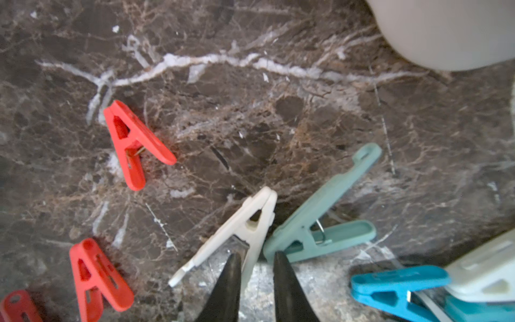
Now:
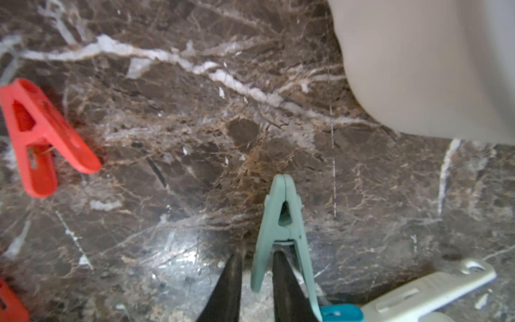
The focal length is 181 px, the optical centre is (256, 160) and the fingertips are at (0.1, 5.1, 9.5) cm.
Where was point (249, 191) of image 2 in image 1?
[303, 161]
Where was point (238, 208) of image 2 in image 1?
[294, 179]
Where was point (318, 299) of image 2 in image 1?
[390, 263]
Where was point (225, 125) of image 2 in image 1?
[272, 105]
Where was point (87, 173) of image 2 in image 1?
[168, 165]
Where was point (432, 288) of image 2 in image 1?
out of view
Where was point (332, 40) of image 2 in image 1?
[361, 5]
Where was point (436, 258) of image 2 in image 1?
out of view
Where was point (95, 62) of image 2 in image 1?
[164, 76]
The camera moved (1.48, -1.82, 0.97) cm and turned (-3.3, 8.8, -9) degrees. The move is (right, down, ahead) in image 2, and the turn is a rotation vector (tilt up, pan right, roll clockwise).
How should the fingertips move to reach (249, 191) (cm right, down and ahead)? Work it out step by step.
Match in image 1: (303, 161)
Lens distortion: small
Corrected for the turn = (303, 161) rotated by (3.3, -8.8, 9) degrees = (274, 156)
Shift in y = 156 - 191 = -35 px
Pixels from centre = 156 - 160 = -4 px
Depth = (focal length × move down - pixels from centre × move ahead) / shift = (181 × (-1.82) - (-4) × 0.97) / (-35) = (-329.42 - (-3.88)) / (-35) = -325.54 / (-35) = 9.3 cm
Right of the camera = (x - centre x) × depth / focal length = (249 - 256) × 9.3 / 181 = -0.4 cm
Down from the camera = (y - centre y) × depth / focal length = (191 - 160) × 9.3 / 181 = 1.6 cm
Offset = (right, down, depth) - fingertips = (-0.4, 1.6, 9.3) - (0.1, 5.1, 9.5) = (-0.5, -3.5, -0.2) cm
Between the fingers? no
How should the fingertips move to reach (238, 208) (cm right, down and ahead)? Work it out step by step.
Match in image 1: (294, 179)
Lens distortion: small
Corrected for the turn = (294, 179) rotated by (3.3, -8.8, 9) degrees = (263, 172)
Shift in y = 172 - 208 = -36 px
Pixels from centre = 172 - 160 = 12 px
Depth = (focal length × move down - pixels from centre × move ahead) / shift = (181 × (-1.82) - 12 × 0.97) / (-36) = (-329.42 - 11.64) / (-36) = -341.06 / (-36) = 9.5 cm
Right of the camera = (x - centre x) × depth / focal length = (238 - 256) × 9.5 / 181 = -0.9 cm
Down from the camera = (y - centre y) × depth / focal length = (208 - 160) × 9.5 / 181 = 2.5 cm
Offset = (right, down, depth) - fingertips = (-0.9, 2.5, 9.5) - (0.1, 5.1, 9.5) = (-1.0, -2.6, 0.0) cm
Between the fingers? no
